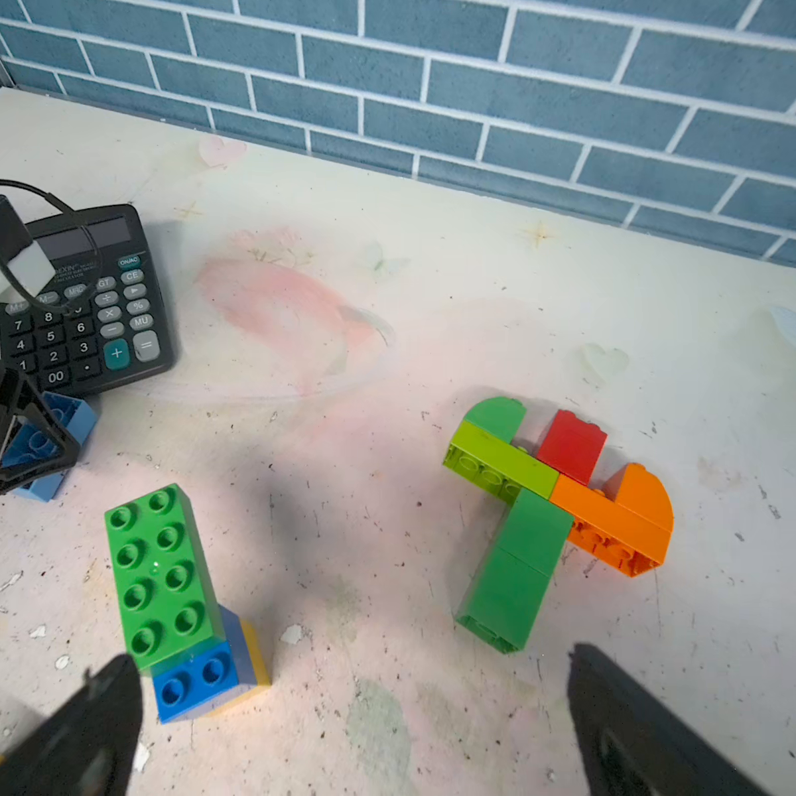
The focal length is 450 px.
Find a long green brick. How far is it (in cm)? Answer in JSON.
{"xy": [171, 617], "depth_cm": 17.0}
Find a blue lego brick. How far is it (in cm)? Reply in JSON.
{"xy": [29, 449], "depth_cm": 27.8}
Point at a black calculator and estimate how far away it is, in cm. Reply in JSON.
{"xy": [91, 349], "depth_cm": 34.0}
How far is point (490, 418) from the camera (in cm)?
29.2
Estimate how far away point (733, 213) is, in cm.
40.7
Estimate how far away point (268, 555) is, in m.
0.28
